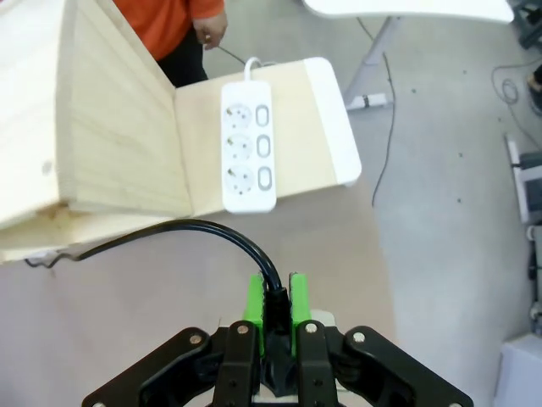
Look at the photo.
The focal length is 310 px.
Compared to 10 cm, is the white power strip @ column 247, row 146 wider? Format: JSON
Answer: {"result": false}
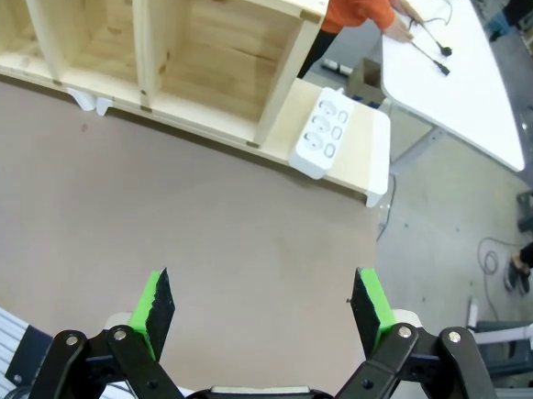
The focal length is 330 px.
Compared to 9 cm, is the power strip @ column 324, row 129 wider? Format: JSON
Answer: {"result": false}
